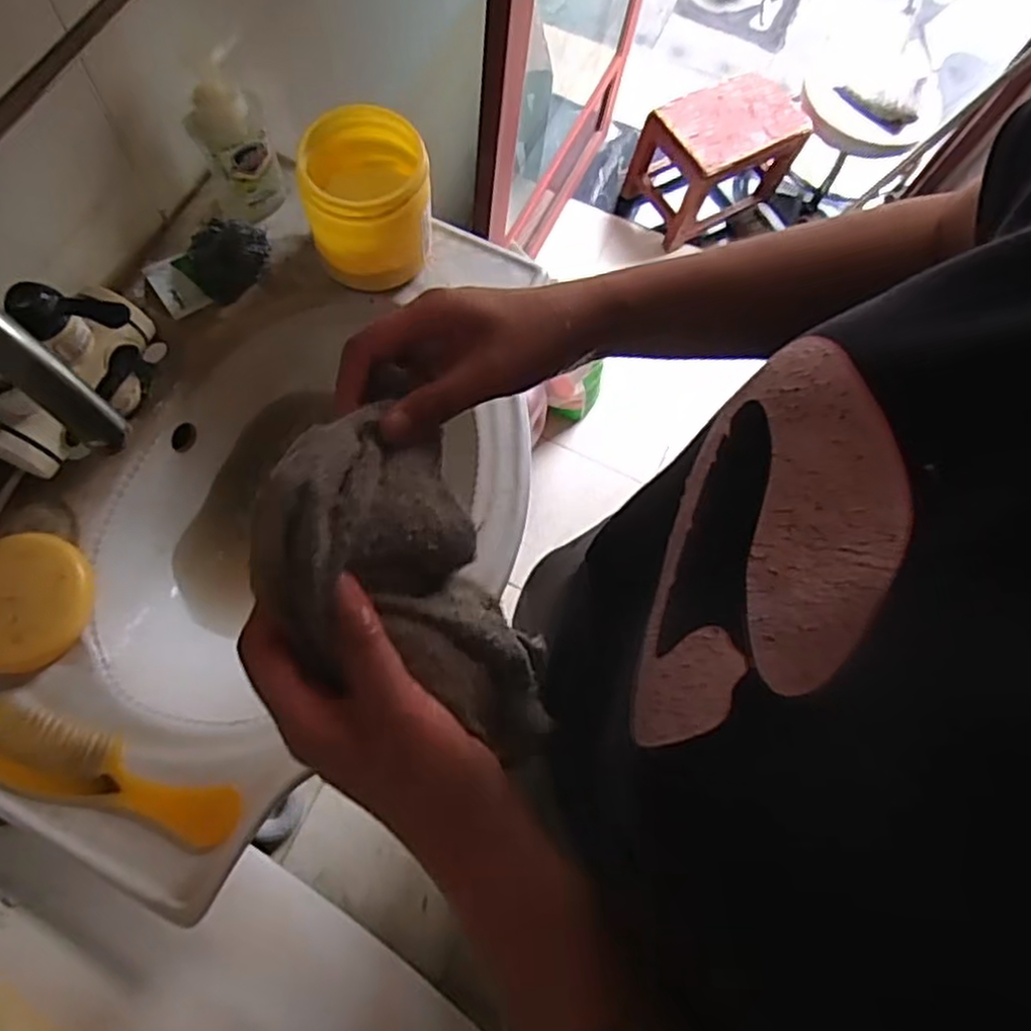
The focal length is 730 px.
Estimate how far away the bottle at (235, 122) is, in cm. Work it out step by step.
Opposite edges: (205, 64), (269, 217)
Actual size ≈ 14.8 cm
Apparent size = sqrt((269 - 205)^2 + (217 - 64)^2) = 166 px
Distance = focal length * actual size / apparent size = 730 * 14.8 / 166 = 65.1 cm
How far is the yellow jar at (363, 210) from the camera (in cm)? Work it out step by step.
Opposite edges: (363, 105), (363, 292)
Actual size ≈ 16.8 cm
Apparent size = 292 - 105 = 187 px
Distance = focal length * actual size / apparent size = 730 * 16.8 / 187 = 65.6 cm
